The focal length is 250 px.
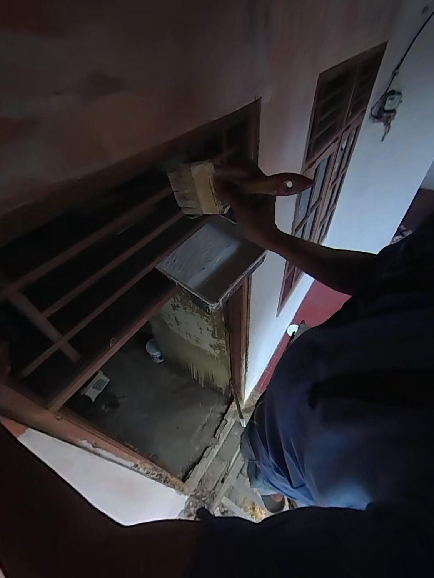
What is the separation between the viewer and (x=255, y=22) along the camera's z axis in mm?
551

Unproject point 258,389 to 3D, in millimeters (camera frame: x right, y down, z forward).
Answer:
(418, 1010, 2485)

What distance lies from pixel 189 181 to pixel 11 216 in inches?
8.88

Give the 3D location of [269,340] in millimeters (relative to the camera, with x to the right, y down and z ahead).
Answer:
(604, 591, 2857)

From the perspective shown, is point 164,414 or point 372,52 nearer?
point 372,52

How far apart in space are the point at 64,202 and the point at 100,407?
2073 millimetres

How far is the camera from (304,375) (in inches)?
12.72

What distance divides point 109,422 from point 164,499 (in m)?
0.72

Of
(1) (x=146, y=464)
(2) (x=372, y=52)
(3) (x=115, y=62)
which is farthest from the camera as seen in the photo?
(2) (x=372, y=52)

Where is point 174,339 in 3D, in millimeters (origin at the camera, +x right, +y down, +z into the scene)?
(-356, 424, 2097)

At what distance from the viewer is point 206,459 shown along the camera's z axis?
2.01 m

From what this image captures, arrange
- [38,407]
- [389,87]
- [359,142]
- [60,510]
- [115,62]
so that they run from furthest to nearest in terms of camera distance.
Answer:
1. [359,142]
2. [389,87]
3. [38,407]
4. [115,62]
5. [60,510]

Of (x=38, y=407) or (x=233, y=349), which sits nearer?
(x=38, y=407)

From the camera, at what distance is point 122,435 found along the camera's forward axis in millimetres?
2010

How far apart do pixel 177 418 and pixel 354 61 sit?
271.6cm

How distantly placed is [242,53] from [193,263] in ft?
1.56

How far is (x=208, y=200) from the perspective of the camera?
354 mm

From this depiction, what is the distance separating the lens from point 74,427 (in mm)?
535

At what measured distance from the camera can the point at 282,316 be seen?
2.85 metres

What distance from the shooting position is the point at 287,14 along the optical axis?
24.53 inches

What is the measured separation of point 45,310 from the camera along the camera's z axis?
1.338 feet

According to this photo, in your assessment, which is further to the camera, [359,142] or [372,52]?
[359,142]

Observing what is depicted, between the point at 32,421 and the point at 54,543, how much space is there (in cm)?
30.1
